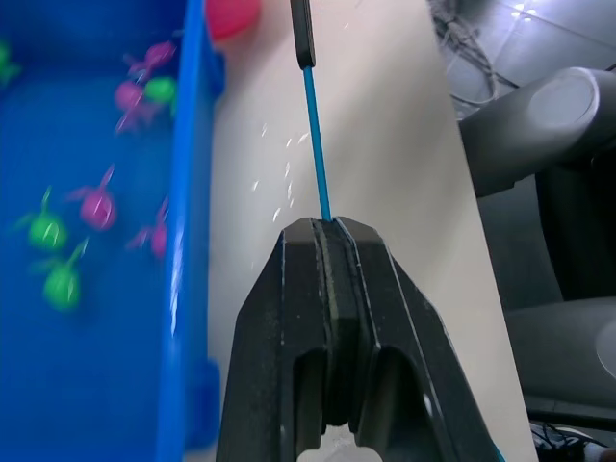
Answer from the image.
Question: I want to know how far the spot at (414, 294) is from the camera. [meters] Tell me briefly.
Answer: The spot at (414, 294) sits 0.066 m from the camera.

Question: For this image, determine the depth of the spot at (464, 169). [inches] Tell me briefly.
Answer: The z-distance from the camera to the spot at (464, 169) is 10.2 in.

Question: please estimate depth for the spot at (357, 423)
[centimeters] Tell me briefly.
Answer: The spot at (357, 423) has a depth from the camera of 6.6 cm.

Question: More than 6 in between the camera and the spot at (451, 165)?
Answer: yes

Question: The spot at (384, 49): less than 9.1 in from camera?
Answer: no

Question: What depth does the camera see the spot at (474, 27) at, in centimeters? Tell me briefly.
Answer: The distance from the camera to the spot at (474, 27) is 109.5 cm.

